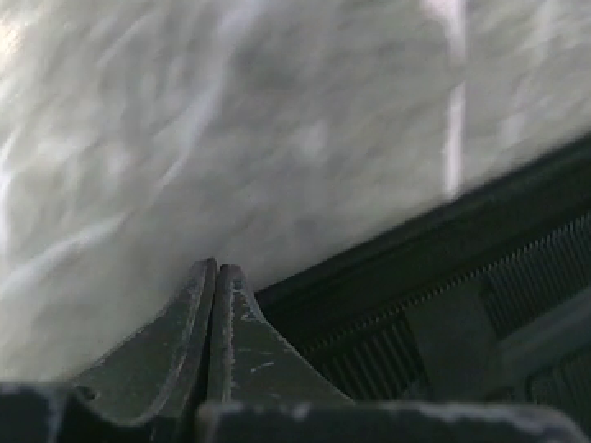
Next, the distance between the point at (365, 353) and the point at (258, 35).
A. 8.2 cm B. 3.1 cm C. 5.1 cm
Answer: A
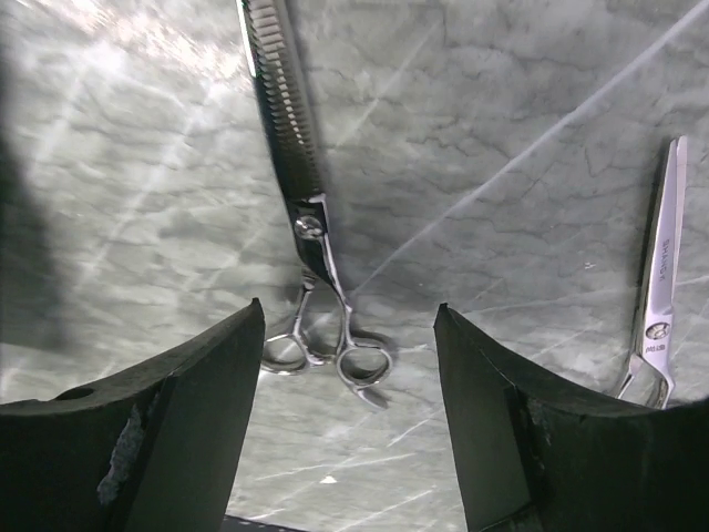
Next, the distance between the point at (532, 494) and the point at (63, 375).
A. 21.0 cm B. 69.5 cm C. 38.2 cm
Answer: A
